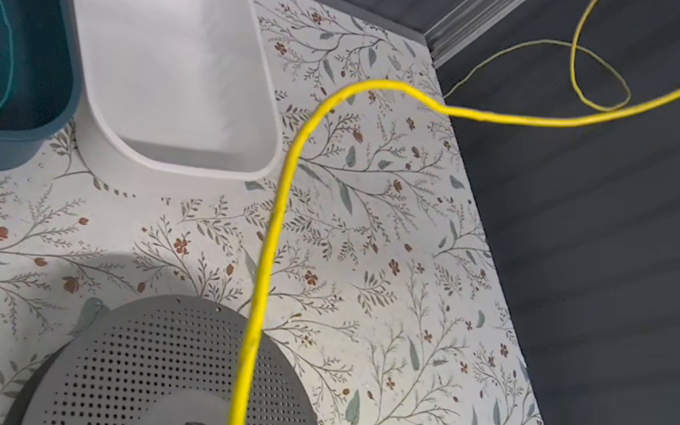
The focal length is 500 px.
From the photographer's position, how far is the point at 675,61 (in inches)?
27.20

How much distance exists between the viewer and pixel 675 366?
0.650 m

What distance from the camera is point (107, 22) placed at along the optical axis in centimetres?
41.3

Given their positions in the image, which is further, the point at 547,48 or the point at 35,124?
the point at 547,48

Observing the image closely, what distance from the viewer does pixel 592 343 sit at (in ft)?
2.315

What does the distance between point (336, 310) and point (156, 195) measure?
203 mm

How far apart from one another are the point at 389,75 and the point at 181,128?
0.358 m

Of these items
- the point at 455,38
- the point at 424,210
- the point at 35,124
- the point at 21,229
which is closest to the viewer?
the point at 21,229

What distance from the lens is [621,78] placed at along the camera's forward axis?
0.723 meters

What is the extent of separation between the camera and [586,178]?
2.412 ft

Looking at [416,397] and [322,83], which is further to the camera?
[322,83]

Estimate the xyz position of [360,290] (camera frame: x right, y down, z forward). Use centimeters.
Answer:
(1.6, 7.6, 52.0)

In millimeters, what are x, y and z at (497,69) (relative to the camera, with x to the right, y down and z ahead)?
(212, -186, 834)

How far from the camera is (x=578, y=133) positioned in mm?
747

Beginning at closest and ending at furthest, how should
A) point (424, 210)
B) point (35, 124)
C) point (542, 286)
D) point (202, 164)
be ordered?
point (35, 124) < point (202, 164) < point (424, 210) < point (542, 286)

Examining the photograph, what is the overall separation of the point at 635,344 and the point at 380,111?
0.399 m

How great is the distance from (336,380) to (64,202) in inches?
10.79

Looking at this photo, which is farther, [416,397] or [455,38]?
[455,38]

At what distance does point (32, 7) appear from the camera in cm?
34.0

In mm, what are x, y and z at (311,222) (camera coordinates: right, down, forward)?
(-32, 11, 506)

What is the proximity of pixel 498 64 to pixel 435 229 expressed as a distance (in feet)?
0.972

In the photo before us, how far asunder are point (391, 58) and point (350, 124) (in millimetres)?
164

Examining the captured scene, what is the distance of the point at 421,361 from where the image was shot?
1.788 ft
